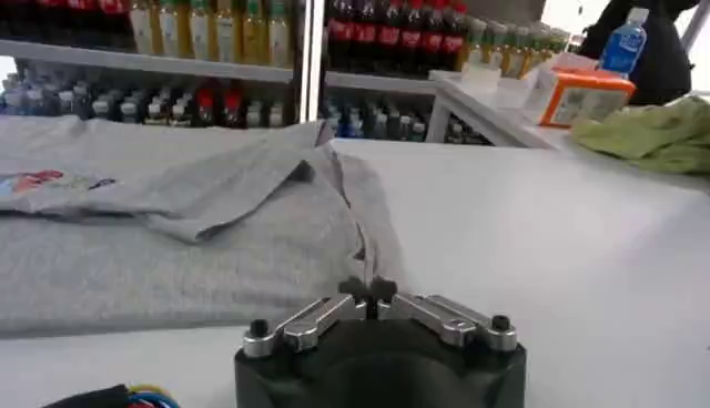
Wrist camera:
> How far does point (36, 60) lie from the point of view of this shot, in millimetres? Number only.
991
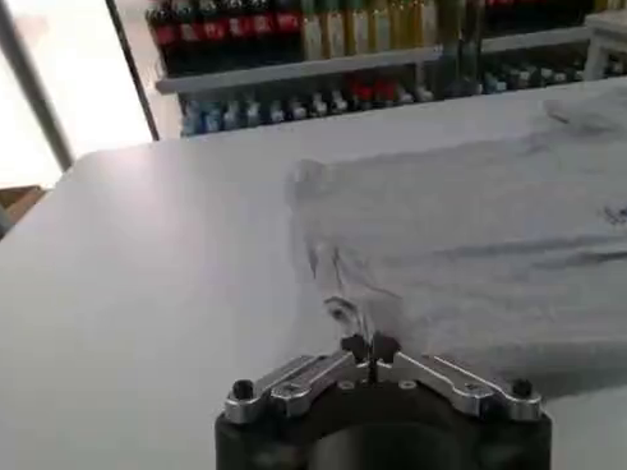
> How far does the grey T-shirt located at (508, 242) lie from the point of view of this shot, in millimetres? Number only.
314
